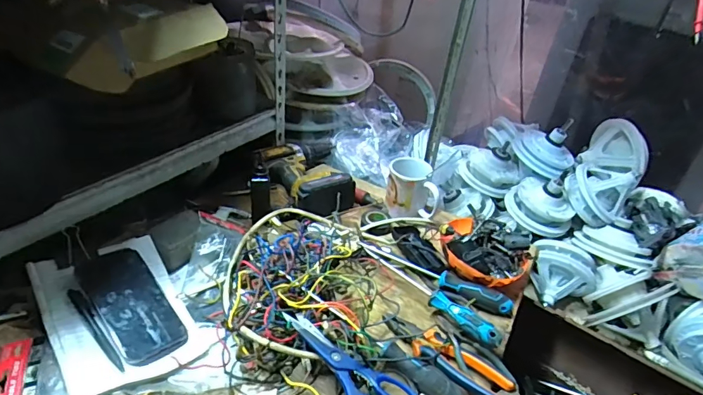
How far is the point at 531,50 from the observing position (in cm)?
127.3

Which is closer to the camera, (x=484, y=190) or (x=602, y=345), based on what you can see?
(x=602, y=345)

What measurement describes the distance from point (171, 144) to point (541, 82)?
1023 mm

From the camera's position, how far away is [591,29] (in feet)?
3.59

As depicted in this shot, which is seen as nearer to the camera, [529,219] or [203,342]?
[203,342]

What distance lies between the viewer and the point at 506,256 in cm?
69.0

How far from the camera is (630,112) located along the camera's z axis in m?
1.03

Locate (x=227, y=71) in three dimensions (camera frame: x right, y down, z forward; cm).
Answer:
(-24.2, -24.5, 85.4)

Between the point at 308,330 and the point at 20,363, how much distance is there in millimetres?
329

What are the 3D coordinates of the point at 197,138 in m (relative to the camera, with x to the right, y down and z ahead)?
(-0.305, -0.116, 0.865)

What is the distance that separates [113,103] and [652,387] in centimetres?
99.8

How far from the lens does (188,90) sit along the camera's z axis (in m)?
0.82

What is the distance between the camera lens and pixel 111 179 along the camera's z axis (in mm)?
711

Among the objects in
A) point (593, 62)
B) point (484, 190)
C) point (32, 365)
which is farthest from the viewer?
point (593, 62)

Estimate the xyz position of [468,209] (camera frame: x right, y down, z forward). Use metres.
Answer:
(0.263, 0.028, 0.978)

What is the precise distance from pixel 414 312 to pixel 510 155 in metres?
0.51

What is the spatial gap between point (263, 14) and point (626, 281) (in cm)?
107.4

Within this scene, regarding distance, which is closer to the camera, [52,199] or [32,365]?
[32,365]

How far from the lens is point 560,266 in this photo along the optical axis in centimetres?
85.3

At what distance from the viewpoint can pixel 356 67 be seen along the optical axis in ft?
3.99

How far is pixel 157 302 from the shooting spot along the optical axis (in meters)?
0.58

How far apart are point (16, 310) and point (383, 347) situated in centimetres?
47.6

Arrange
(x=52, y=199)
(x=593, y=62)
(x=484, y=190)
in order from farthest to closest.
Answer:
(x=593, y=62)
(x=484, y=190)
(x=52, y=199)
